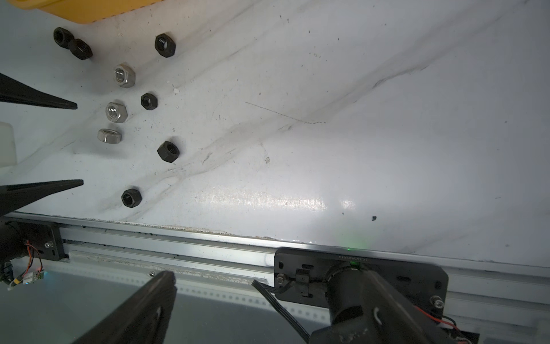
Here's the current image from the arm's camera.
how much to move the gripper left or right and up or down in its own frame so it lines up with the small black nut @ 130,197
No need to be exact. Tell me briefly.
The gripper should go 21cm to the left and 8cm down.
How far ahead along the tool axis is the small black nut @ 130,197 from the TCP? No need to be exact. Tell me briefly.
Estimated 18cm.
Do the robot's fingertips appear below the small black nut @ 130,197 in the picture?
Yes.
